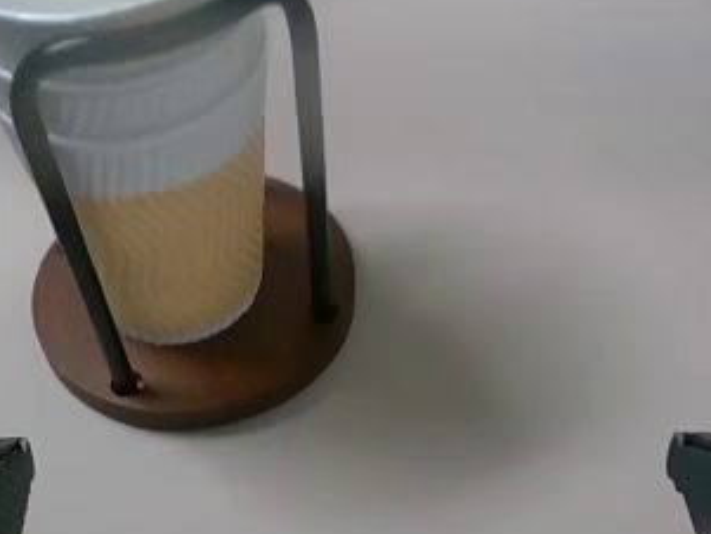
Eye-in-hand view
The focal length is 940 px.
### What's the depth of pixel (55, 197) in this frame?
21.5 centimeters.

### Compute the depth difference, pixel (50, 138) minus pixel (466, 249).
-9.4 centimeters.

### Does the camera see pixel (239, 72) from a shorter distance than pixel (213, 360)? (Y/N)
Y.

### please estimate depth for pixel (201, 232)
24.0 centimeters.

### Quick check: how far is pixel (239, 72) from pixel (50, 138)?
4.5 centimeters.

